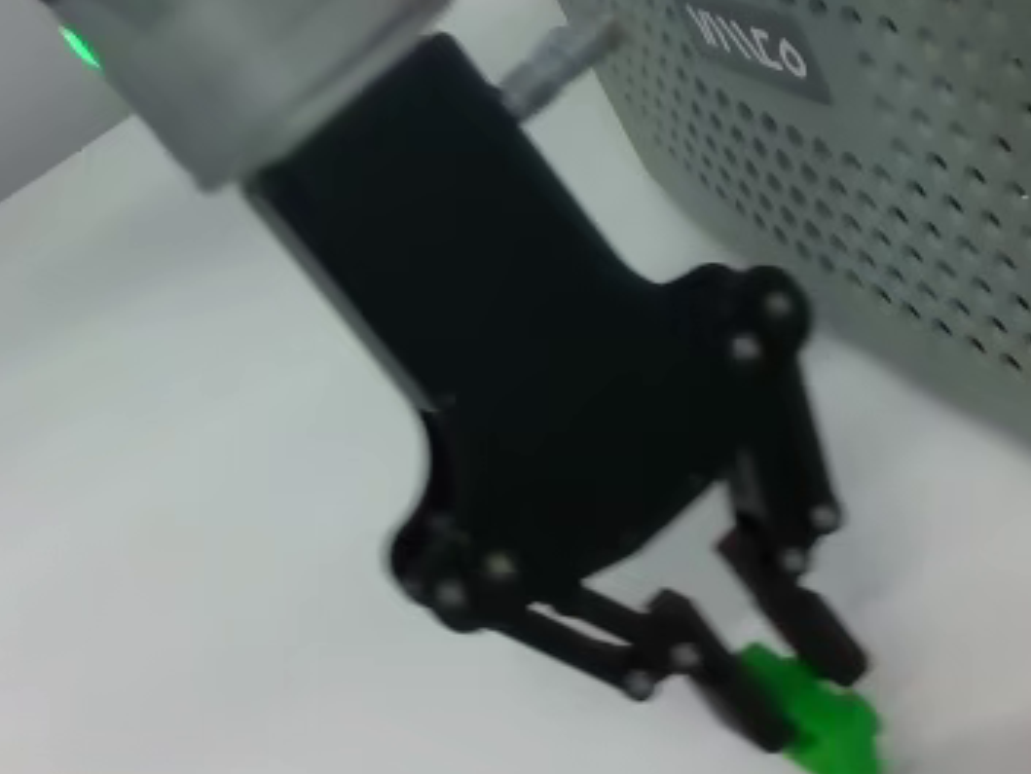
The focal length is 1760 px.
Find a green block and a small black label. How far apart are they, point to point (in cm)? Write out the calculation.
Green block: at (816, 719), depth ≈ 32.8 cm
Small black label: at (743, 48), depth ≈ 37.4 cm
Difference in the image plane ≈ 13.1 cm
Depth difference = 37.4 - 32.8 = 4.6 cm
Straight-line distance = sqrt(difference in the image plane^2 + depth difference^2) = sqrt(13.1^2 + 4.6^2) = 13.9 cm
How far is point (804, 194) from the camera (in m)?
0.39
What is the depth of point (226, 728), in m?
0.44
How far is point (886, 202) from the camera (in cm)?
36.0
